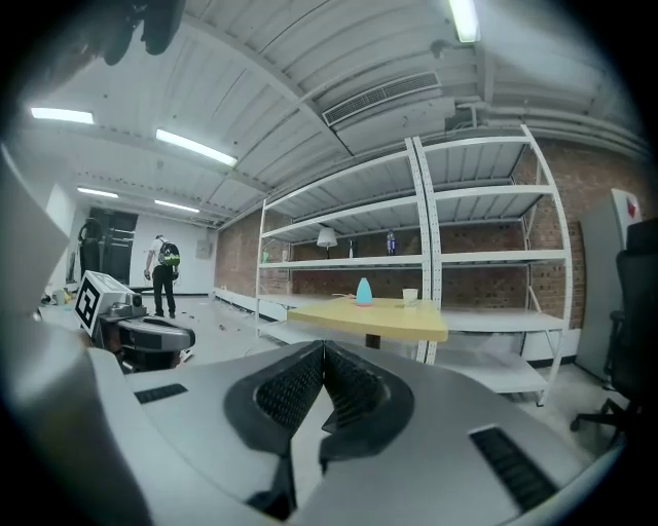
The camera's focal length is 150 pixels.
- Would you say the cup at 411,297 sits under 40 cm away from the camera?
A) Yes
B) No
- B
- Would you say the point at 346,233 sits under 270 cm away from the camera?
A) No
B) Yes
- B
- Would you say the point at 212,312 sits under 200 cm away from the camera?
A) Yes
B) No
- B
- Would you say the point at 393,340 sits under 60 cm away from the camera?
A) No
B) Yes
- A
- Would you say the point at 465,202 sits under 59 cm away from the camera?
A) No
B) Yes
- A
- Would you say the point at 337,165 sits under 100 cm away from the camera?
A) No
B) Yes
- A
